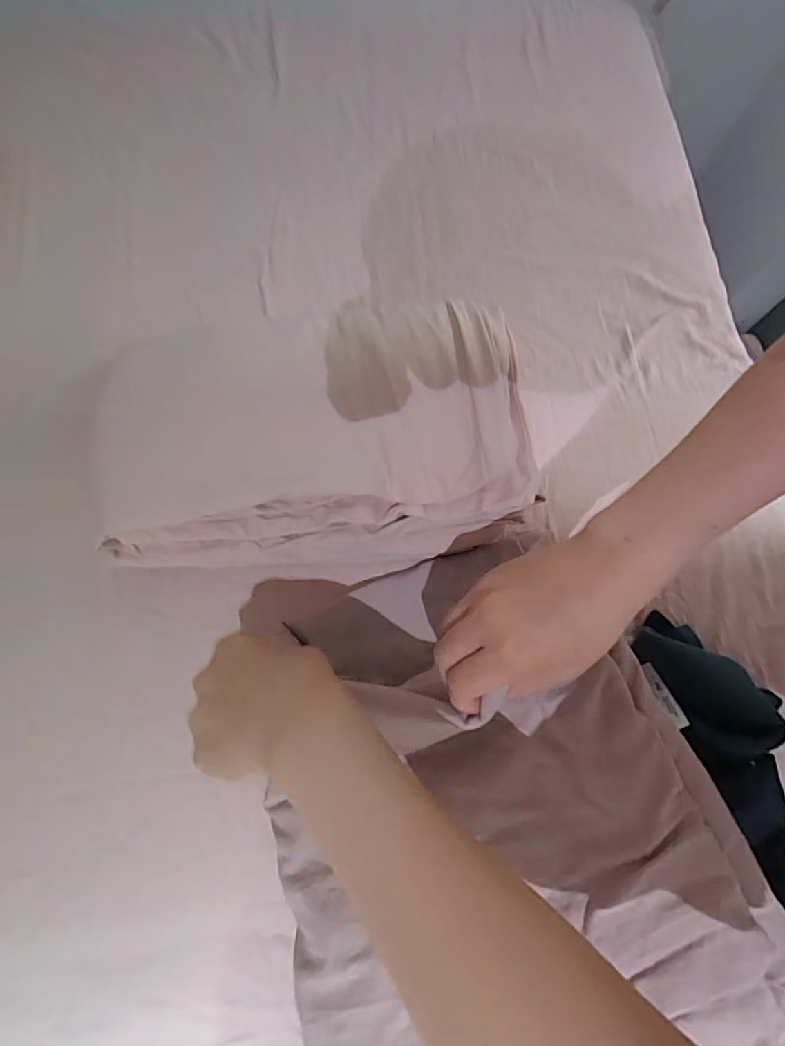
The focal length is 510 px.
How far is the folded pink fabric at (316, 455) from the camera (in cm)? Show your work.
Endpoints: (96, 489), (524, 412)
True span ≈ 37.9 cm
Span in the image = sqrt((524 - 96)^2 + (489 - 412)^2) = 435 px
Distance = focal length * true span / span in the image = 510 * 37.9 / 435 = 44.4 cm
